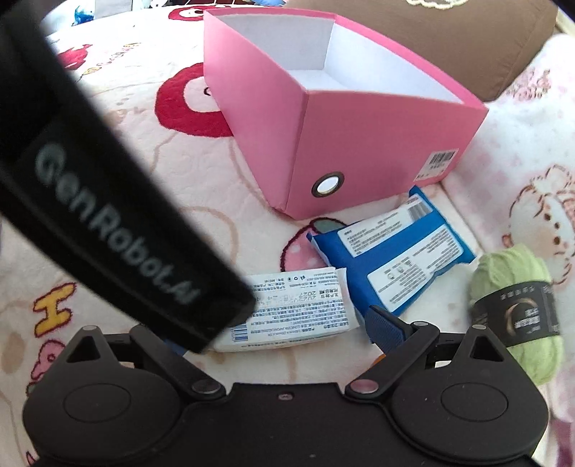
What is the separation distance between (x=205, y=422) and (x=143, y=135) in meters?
0.29

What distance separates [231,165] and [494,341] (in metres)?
0.23

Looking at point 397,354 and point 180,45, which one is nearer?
point 397,354

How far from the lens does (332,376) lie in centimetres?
15.1

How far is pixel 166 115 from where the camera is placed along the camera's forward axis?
26.7 centimetres

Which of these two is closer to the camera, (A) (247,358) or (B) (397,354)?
(B) (397,354)

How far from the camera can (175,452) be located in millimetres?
36

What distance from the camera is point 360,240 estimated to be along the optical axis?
185 millimetres

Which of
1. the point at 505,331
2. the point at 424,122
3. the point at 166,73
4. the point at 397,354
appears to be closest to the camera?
the point at 397,354

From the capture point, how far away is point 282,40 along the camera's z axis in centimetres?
31.0

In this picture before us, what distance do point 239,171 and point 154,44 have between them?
500 mm

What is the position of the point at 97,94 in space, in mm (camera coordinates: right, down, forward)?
(-292, -243, 291)

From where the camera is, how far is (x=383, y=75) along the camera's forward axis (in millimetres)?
276

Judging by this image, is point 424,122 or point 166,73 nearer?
point 424,122

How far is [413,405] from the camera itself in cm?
4.6

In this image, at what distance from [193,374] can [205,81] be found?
36.2 centimetres

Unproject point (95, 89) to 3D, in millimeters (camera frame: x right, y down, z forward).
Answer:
(-310, -263, 299)

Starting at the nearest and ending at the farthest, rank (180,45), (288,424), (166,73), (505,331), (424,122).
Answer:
(288,424) → (505,331) → (424,122) → (166,73) → (180,45)

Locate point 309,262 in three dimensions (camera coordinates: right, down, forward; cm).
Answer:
(1.8, 0.9, 19.2)

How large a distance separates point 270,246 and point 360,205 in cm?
9.2

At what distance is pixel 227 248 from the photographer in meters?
0.19

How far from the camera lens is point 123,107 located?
27.5cm

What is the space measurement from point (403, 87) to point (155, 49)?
0.49m
